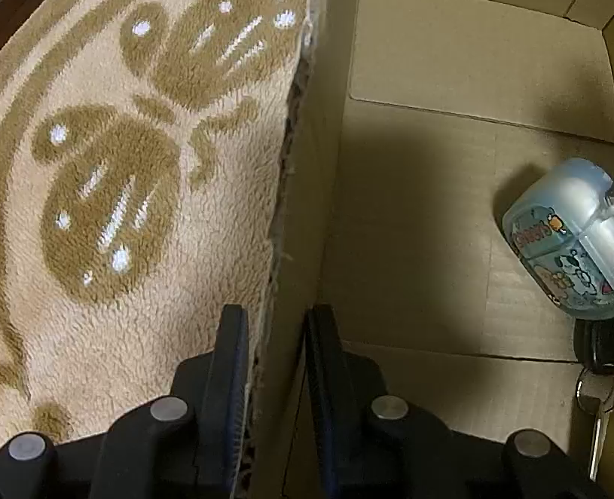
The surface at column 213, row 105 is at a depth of 212 mm.
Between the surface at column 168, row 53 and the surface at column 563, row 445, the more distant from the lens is the surface at column 168, row 53.
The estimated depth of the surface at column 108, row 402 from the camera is 184 mm.
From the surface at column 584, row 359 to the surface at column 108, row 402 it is 200 mm.
